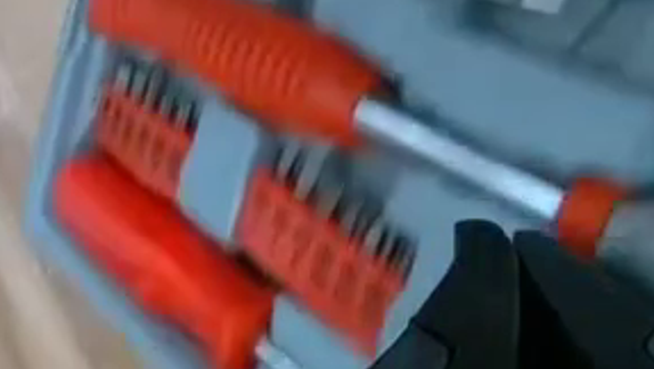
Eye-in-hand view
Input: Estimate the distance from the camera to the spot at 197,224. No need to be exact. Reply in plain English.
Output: Somewhere near 18 cm.
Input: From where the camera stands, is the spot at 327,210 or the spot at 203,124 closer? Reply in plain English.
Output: The spot at 327,210 is nearer.
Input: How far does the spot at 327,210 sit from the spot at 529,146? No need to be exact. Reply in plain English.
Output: 5 cm
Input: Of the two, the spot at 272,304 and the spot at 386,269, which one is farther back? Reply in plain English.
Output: The spot at 272,304, I'd say.
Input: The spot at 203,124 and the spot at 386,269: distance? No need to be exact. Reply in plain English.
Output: That's roughly 6 cm.
